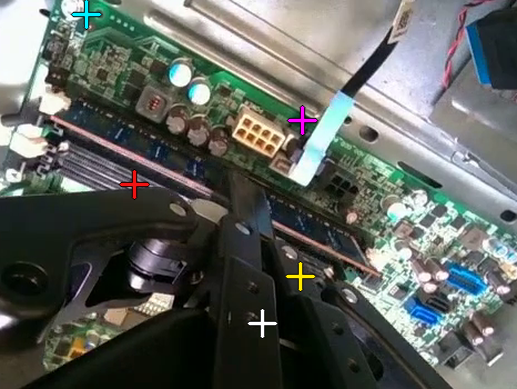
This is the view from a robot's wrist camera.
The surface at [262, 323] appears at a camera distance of 8 centimetres.
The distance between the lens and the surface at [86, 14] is 15 centimetres.
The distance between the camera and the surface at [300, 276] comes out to 12 centimetres.
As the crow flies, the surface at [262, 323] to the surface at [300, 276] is 4 centimetres.
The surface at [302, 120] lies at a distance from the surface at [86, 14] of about 9 centimetres.
